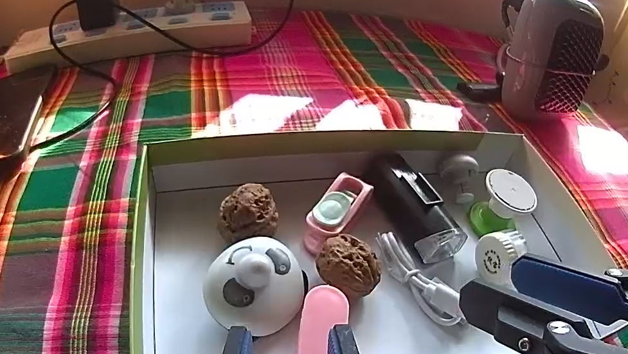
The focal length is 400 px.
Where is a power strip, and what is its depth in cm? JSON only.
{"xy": [211, 24], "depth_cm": 32.7}
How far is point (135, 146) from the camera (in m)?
0.24
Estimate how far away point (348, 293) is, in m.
0.17
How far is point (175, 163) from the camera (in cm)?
19.9
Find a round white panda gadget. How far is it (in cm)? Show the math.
Position in the image: (254, 286)
Endpoints: (219, 323), (291, 251)
Apparent span = √((291 − 219)² + (323 − 251)²) = 102 px
Real span ≈ 4.3 cm
Distance from the camera = focal length × real span / apparent span = 400 × 4.3 / 102 = 16.9 cm
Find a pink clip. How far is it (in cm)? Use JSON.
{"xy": [346, 195], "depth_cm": 20.0}
